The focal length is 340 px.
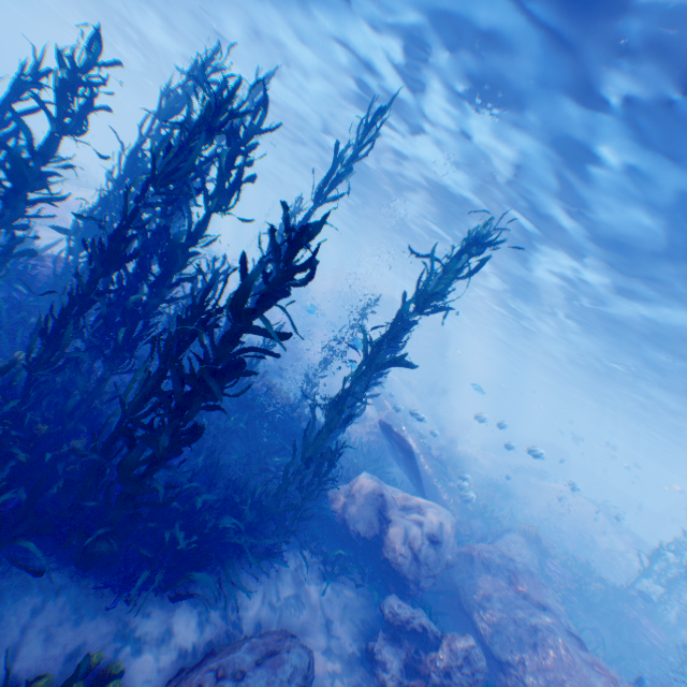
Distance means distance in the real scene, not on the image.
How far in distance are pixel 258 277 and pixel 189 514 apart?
14.6 feet

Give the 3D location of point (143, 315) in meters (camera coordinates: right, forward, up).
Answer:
(-3.24, 5.55, 0.46)

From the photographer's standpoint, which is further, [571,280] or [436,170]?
[571,280]

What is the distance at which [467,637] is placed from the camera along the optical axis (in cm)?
624

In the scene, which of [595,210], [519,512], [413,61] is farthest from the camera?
[519,512]

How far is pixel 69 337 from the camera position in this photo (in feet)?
14.9

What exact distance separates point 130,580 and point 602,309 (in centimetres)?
2232

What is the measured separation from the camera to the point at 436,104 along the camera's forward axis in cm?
1227

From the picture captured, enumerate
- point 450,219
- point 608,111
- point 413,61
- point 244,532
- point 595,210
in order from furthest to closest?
point 450,219 → point 595,210 → point 413,61 → point 608,111 → point 244,532

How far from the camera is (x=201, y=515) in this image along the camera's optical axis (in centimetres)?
604

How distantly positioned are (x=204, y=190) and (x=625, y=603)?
72.2ft

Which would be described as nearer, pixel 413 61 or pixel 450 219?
pixel 413 61

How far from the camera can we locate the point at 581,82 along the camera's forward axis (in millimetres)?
8375

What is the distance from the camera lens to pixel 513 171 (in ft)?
42.3

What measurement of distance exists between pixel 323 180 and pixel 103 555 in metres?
7.16

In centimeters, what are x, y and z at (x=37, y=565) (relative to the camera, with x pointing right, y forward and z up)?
(-390, 437, -282)

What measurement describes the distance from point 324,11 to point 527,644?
1892cm

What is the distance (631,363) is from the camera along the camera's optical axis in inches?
896

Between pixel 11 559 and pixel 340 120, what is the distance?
2006 cm

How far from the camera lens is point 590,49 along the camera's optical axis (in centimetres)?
762

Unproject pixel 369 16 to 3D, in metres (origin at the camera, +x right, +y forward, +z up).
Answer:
(0.81, 10.61, 10.10)

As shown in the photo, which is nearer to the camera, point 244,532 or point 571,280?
point 244,532

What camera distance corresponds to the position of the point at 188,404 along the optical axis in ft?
14.4
